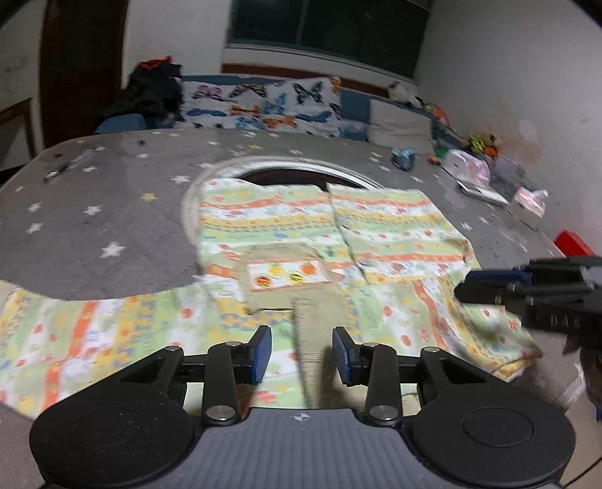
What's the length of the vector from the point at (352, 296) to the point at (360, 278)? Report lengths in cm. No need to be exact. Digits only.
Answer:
4
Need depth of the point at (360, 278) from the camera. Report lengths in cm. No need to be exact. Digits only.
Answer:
24
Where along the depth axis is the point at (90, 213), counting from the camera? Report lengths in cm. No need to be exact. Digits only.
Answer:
26
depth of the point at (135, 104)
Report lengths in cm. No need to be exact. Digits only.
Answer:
111
